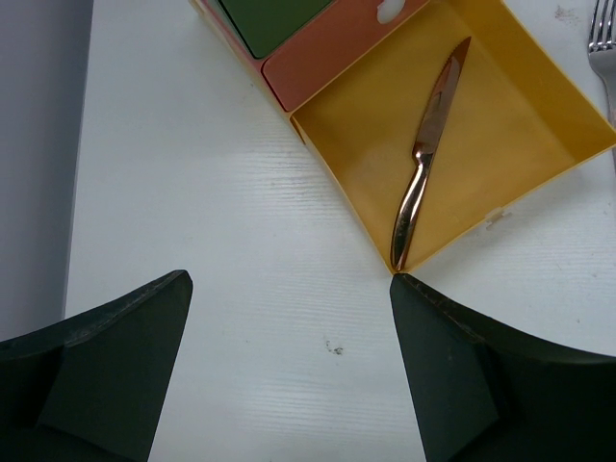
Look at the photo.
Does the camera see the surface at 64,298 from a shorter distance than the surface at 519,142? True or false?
false

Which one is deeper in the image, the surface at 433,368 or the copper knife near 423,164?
copper knife near 423,164

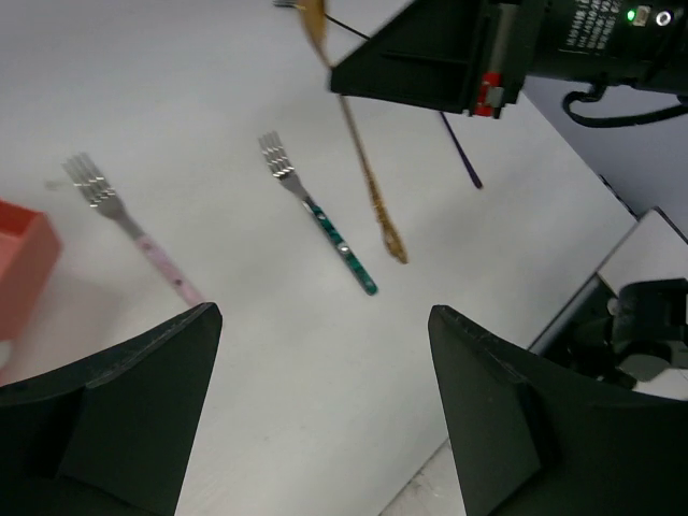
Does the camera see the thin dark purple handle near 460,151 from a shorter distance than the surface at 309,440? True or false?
false

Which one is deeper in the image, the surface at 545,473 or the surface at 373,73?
surface at 373,73

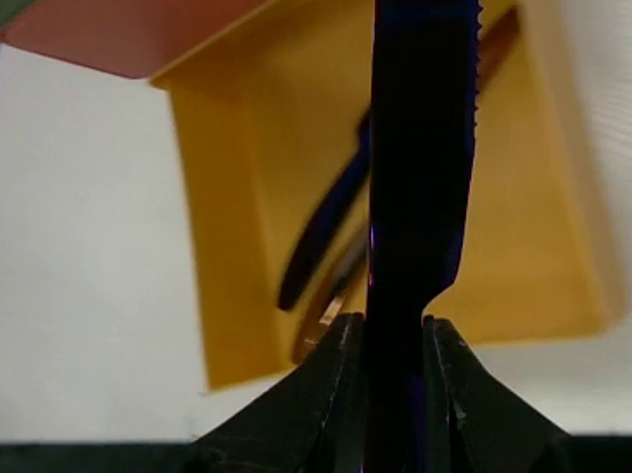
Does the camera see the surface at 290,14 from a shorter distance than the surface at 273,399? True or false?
false

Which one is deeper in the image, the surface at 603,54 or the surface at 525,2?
surface at 603,54

